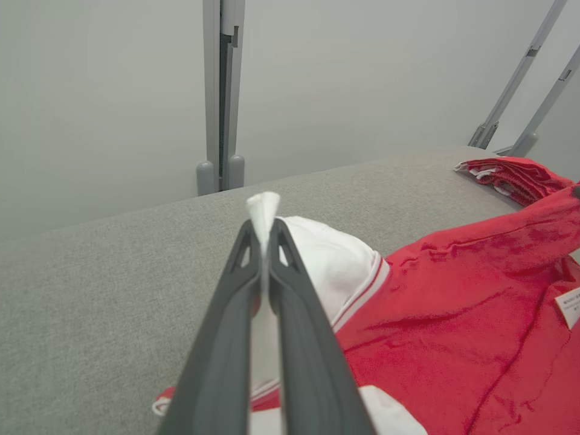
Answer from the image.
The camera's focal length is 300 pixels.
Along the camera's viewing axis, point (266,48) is 55.2 cm out.
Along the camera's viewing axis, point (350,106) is 75.7 cm out.
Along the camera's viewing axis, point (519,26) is 87.2 cm out.
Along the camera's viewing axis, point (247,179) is 74.2 cm out.
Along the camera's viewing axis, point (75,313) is 23.0 cm out.
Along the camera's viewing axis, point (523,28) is 88.3 cm out.
